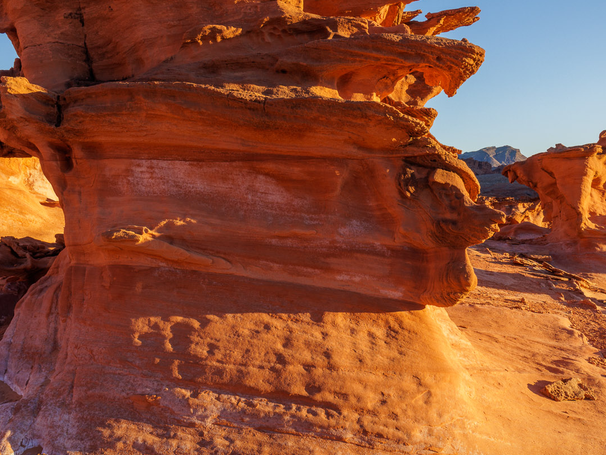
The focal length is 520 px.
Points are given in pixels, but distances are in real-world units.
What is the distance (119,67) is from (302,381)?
4279mm

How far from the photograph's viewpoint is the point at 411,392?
193 inches

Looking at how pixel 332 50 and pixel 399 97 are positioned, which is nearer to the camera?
pixel 332 50

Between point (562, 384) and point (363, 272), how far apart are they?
311cm

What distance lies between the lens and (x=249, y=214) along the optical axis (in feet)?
17.2

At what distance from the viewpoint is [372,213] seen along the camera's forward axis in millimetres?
5306

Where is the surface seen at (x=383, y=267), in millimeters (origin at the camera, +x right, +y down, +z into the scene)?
(805, 398, 5249)

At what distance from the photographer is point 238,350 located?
4.90 meters

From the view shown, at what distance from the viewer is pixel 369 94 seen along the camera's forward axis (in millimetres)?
6060

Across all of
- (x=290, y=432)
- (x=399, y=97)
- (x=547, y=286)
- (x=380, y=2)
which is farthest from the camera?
(x=547, y=286)

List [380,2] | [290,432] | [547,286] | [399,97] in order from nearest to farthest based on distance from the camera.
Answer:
[290,432]
[380,2]
[399,97]
[547,286]

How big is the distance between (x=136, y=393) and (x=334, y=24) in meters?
4.20

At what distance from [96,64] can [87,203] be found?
6.39ft

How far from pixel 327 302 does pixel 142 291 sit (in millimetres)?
1854

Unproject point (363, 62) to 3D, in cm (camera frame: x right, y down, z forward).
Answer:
(63, -173, 545)

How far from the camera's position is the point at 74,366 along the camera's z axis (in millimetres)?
5270

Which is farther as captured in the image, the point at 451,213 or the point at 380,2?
the point at 380,2

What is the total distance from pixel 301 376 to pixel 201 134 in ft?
8.22

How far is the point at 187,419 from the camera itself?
4688mm

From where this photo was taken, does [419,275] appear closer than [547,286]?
Yes

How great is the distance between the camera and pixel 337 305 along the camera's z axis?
5176 mm

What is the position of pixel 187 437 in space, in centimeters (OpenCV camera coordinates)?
(-102, 184, 460)

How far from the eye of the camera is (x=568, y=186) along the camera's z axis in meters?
12.9
